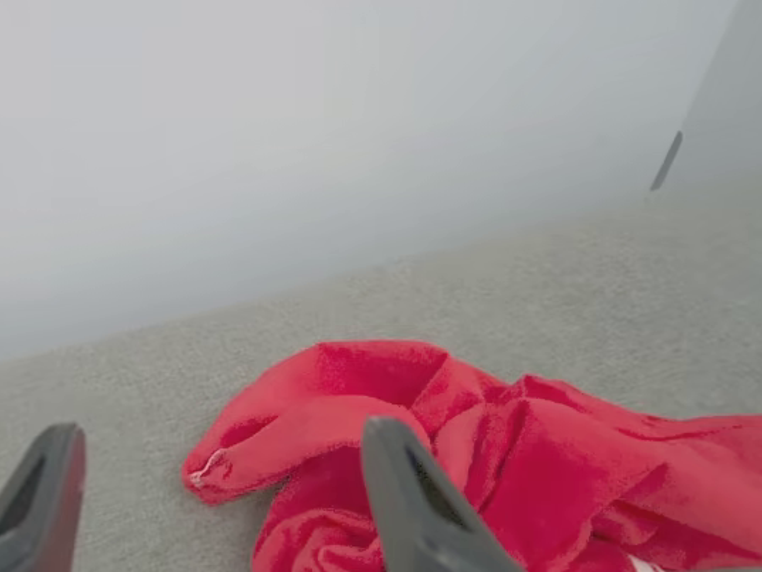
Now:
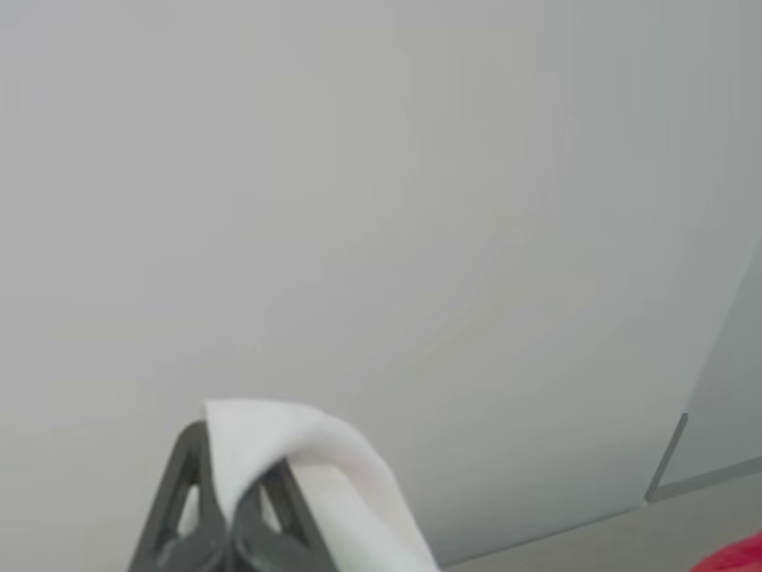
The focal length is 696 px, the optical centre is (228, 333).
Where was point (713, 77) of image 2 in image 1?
out of view
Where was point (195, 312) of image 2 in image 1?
out of view
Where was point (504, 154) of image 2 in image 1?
out of view
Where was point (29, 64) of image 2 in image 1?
out of view
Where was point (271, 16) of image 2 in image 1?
out of view
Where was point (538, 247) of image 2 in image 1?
out of view
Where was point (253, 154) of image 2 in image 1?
out of view
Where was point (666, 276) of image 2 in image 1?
out of view
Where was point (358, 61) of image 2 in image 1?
out of view
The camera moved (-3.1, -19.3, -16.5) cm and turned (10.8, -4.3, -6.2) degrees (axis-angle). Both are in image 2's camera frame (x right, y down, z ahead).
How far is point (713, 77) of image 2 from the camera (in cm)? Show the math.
In image 1: out of view, so can't triangulate
Estimated depth ≈ 50.8 cm
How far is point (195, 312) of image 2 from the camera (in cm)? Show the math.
In image 1: out of view, so can't triangulate
Estimated depth ≈ 51.0 cm
